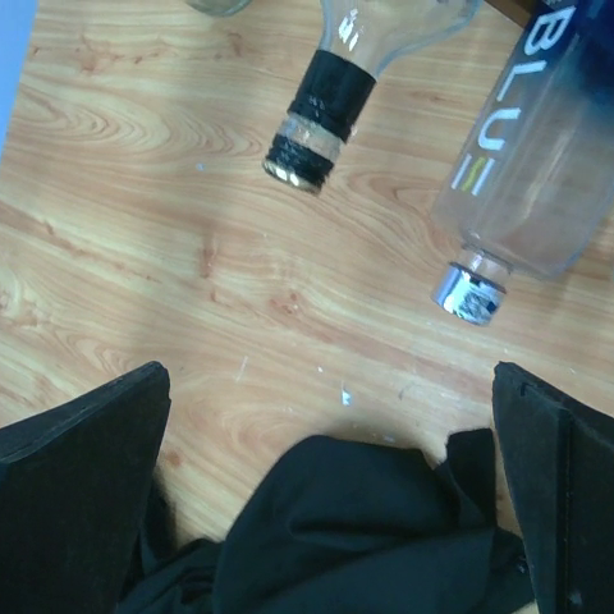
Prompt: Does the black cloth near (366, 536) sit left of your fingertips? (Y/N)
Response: N

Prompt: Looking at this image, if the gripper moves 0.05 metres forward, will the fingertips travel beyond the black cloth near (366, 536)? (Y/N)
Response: Y

